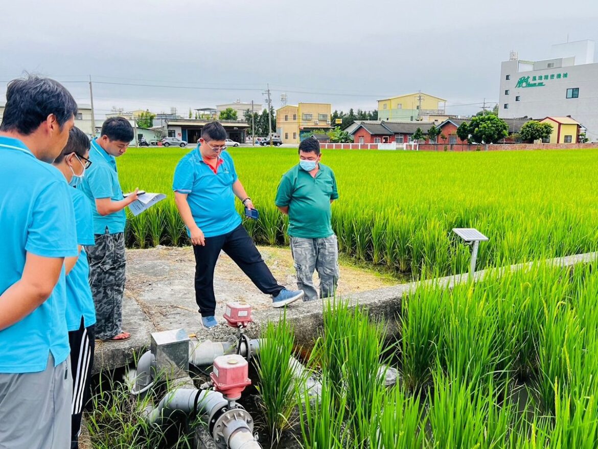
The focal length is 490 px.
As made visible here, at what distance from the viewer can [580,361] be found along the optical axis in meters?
1.90

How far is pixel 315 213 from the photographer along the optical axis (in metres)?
3.60

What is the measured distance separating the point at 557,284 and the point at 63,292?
2.80 meters

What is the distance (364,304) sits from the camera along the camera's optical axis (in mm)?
2865

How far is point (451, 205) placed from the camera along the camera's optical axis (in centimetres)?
630

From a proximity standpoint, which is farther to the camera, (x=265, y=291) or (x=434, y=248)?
(x=434, y=248)

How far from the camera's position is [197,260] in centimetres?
332

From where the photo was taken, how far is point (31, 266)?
120 cm

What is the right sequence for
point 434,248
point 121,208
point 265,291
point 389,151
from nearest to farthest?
point 121,208 < point 265,291 < point 434,248 < point 389,151

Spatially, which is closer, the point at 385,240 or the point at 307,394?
the point at 307,394

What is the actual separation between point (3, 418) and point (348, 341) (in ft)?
4.70

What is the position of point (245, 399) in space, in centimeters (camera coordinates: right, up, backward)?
(-26, -86, -243)

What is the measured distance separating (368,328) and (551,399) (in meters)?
0.82

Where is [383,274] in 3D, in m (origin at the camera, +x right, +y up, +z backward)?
(0.89, -0.53, -5.18)

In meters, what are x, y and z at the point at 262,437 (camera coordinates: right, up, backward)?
(-0.16, -0.93, -2.15)

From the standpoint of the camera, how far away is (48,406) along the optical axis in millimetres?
1291

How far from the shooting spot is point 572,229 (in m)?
4.80

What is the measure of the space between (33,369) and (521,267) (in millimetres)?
2767

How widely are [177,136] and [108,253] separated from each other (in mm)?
53335

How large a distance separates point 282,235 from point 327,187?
2749 millimetres

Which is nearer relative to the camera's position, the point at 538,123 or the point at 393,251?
the point at 393,251

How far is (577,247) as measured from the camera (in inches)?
177

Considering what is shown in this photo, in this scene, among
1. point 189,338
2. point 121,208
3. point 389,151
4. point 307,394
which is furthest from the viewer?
point 389,151
